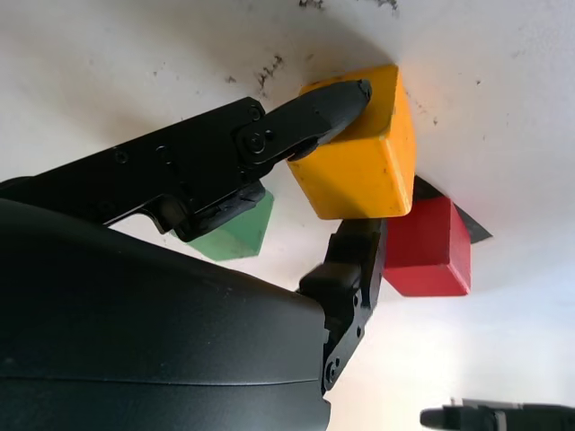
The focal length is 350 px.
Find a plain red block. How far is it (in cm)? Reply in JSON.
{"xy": [428, 253], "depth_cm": 20.4}
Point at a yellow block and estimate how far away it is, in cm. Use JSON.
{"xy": [358, 175], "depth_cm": 14.3}
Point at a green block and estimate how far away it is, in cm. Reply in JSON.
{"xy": [238, 238], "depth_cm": 22.8}
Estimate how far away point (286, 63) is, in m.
0.16
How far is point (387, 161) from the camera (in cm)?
13.5
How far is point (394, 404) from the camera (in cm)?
94.2
